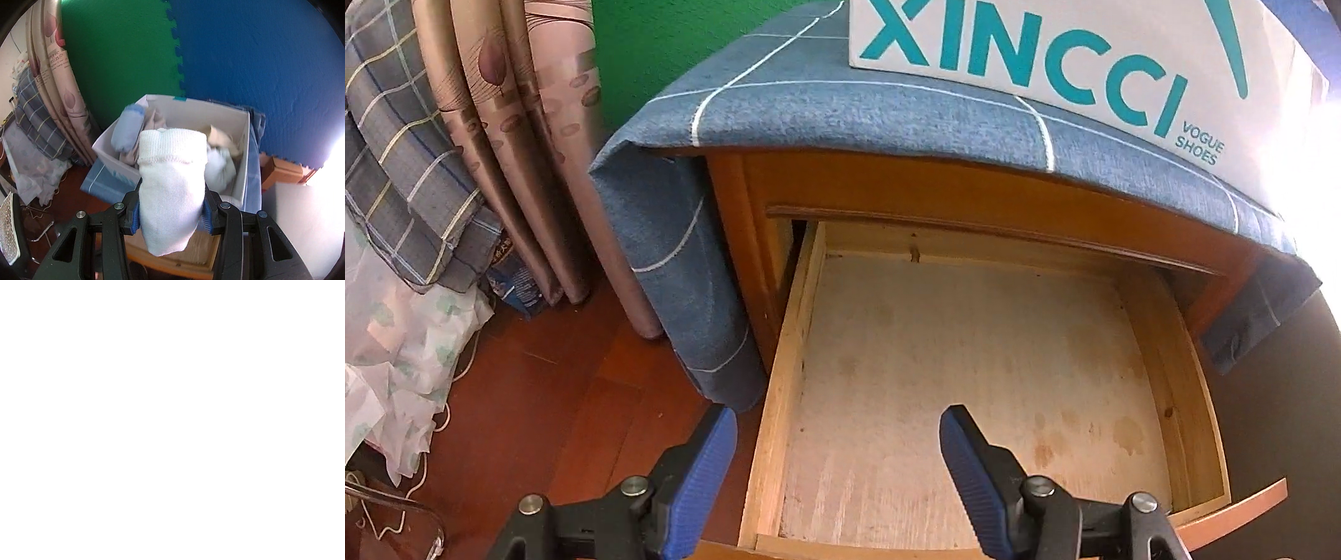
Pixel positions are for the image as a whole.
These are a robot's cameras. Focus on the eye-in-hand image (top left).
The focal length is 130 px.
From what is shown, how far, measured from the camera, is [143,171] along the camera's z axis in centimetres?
8.9

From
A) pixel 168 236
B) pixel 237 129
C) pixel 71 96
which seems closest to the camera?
pixel 168 236

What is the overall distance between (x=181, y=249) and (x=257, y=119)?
0.496 m

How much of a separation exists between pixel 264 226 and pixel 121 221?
0.086m

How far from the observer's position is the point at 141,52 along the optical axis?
43.7cm

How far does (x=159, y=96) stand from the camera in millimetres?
357

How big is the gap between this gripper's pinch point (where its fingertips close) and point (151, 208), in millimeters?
52

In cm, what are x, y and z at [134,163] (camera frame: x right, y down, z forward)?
(-7.0, 3.7, 25.1)

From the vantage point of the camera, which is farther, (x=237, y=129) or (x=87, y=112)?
(x=87, y=112)

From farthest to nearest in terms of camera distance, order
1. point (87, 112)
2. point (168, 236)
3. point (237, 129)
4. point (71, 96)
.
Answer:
point (87, 112), point (71, 96), point (237, 129), point (168, 236)

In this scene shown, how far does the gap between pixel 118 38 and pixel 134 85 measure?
0.256 metres

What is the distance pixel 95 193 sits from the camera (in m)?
0.295

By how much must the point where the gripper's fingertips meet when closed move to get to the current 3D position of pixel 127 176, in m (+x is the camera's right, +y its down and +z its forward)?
(-0.087, 0.028, 0.125)

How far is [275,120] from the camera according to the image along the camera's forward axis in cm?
44.1

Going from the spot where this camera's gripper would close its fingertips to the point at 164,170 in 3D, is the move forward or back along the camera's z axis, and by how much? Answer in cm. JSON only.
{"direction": "back", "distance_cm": 4.7}

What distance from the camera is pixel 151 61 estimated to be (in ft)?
1.520

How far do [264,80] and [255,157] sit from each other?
0.297 metres

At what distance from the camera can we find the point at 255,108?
1.451ft

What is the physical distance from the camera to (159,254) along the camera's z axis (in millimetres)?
77

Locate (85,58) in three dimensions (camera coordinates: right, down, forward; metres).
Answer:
(-0.476, -0.488, 0.506)

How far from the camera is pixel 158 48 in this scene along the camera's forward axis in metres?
0.409

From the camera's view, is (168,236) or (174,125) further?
(174,125)

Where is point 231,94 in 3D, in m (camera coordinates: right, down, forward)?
(0.243, -0.203, 0.452)

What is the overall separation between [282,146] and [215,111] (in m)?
0.521

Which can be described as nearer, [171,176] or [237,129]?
[171,176]

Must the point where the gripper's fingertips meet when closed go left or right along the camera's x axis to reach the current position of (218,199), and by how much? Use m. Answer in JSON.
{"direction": "right", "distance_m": 0.034}

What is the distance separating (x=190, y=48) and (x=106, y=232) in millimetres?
523
